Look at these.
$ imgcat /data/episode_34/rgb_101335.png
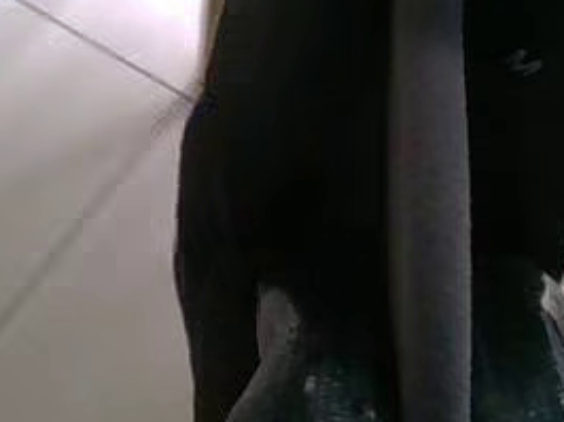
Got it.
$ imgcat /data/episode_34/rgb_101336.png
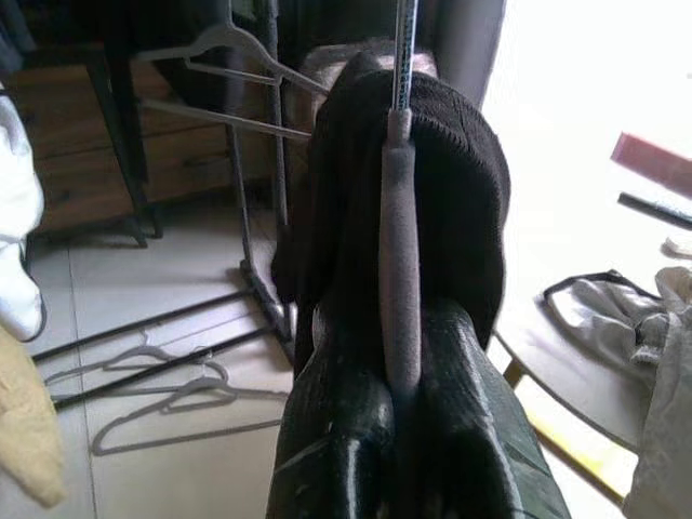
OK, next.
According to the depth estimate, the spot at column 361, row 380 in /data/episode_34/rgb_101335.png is 66 mm from the camera.
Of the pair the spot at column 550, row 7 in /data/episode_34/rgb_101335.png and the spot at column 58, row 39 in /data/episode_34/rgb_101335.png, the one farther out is the spot at column 58, row 39 in /data/episode_34/rgb_101335.png.
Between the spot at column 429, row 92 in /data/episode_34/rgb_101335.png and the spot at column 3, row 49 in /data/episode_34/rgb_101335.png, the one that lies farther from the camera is the spot at column 3, row 49 in /data/episode_34/rgb_101335.png.
